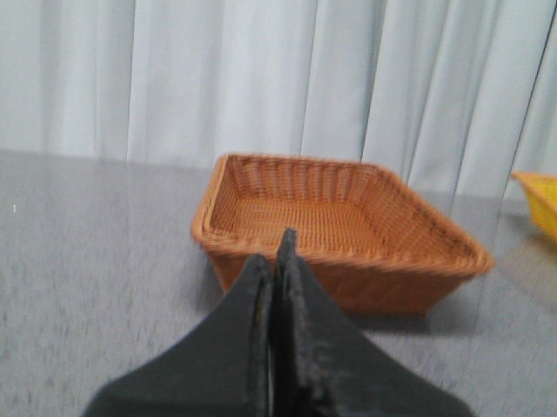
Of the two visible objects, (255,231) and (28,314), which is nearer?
(28,314)

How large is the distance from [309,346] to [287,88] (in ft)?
2.339

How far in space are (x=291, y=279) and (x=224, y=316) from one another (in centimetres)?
2.1

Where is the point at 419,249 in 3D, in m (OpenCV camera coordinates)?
(0.138, 0.060, 0.423)

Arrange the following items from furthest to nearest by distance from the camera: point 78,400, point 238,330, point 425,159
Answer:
point 425,159 > point 78,400 > point 238,330

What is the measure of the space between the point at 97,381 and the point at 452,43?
72.8 centimetres

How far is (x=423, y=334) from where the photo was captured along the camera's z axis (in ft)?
1.136

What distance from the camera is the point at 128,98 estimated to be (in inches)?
29.64

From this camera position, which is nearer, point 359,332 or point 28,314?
point 359,332

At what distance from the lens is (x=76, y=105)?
75.8 centimetres

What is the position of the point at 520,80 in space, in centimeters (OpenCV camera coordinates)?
(42.7, -19.3, 76.1)

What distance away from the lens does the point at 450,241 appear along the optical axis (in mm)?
388

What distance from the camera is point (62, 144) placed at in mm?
780

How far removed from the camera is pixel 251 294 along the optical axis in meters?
0.096

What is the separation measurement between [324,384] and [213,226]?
1.044 ft

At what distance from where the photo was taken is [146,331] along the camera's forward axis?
1.020 ft

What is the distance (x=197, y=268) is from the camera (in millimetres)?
413

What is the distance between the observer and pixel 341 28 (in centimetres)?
72.8

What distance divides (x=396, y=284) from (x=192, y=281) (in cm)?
17.8

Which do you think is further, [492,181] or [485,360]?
[492,181]

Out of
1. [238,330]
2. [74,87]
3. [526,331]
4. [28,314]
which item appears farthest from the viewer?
[74,87]

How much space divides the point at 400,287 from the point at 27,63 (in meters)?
0.721

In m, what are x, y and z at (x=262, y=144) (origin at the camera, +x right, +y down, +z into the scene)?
(-0.031, -0.083, 0.790)
